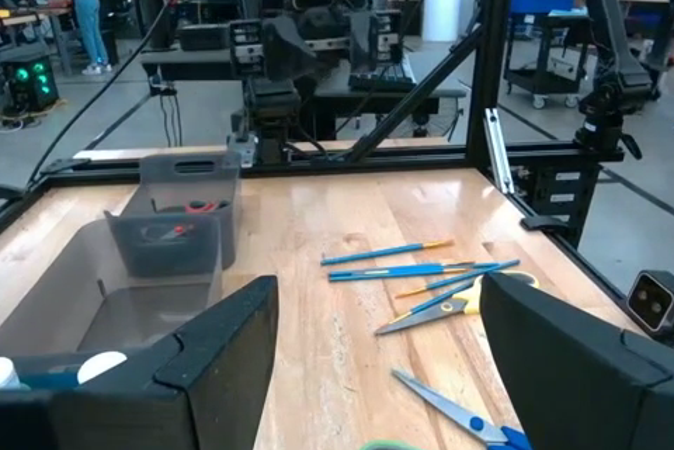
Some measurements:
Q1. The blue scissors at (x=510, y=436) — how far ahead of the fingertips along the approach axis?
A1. 6.0in

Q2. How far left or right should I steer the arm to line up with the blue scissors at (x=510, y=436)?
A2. 4.5in right

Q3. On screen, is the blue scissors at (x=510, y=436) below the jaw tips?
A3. yes

